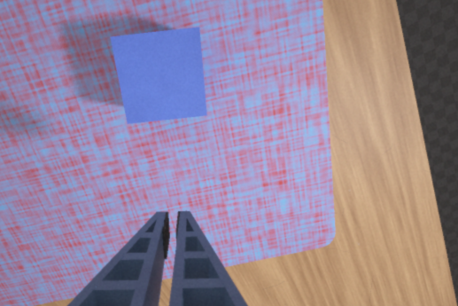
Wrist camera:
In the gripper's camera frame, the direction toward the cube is up.
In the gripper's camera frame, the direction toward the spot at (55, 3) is up.
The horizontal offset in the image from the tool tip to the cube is 0.01 meters left.
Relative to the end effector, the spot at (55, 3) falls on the left.
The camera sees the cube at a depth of 0.15 meters.
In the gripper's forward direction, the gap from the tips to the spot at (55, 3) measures 0.11 meters.
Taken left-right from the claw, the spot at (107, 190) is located 0.07 meters left.
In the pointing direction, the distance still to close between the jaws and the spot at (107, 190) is 0.11 meters.
